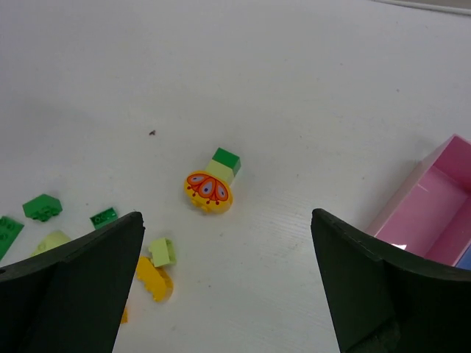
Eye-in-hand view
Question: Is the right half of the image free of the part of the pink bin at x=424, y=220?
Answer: no

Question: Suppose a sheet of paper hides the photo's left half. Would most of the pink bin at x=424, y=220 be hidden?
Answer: no

